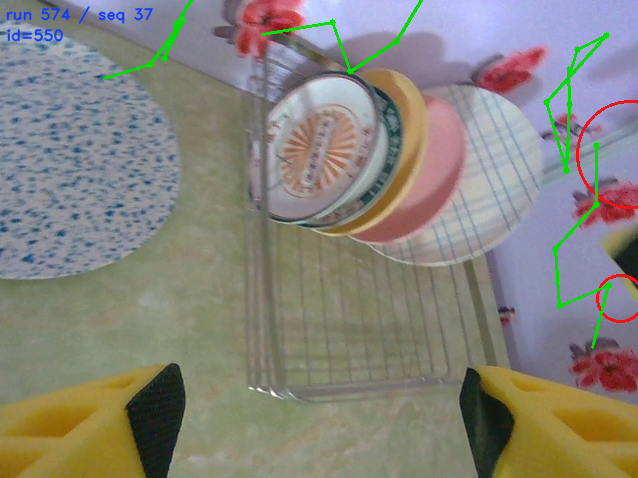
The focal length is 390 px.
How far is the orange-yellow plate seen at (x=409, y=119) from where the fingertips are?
354 millimeters
